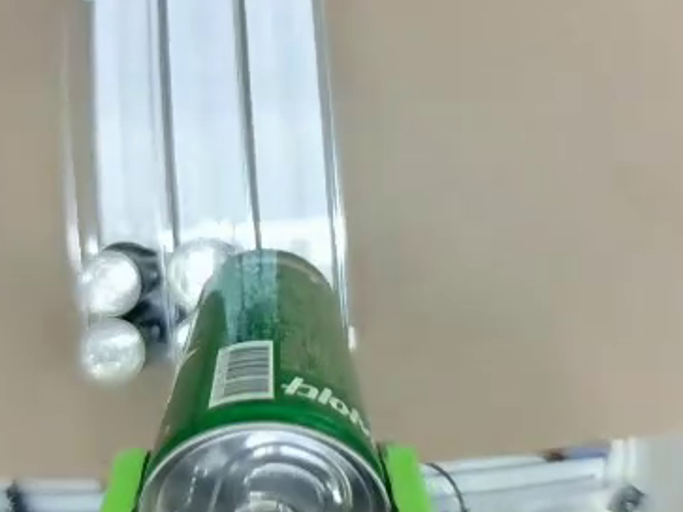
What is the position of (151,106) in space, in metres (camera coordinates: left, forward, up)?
(0.177, 0.618, 0.142)

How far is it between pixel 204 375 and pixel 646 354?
0.639 meters

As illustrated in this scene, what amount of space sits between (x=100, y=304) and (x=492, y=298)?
36.2 centimetres

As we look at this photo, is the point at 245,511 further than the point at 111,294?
No

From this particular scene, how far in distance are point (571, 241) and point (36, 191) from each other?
1.730 feet

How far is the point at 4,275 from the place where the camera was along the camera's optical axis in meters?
0.618

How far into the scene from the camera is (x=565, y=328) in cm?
65.8

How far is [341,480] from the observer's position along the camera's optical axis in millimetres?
113

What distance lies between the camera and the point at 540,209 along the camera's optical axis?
65.4 cm

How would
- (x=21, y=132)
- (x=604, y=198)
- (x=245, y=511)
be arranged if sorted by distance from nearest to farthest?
(x=245, y=511) < (x=21, y=132) < (x=604, y=198)

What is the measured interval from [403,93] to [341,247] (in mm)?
159

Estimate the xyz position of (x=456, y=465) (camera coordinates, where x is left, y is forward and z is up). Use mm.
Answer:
(-142, 801, -254)

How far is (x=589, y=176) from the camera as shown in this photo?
0.657 metres

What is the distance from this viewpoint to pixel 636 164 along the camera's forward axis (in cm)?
66.1

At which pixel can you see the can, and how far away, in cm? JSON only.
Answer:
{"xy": [264, 424], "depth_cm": 11.1}

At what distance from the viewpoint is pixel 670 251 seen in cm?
66.6

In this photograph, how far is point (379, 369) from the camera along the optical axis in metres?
0.645

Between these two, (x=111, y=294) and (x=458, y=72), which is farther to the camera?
(x=458, y=72)
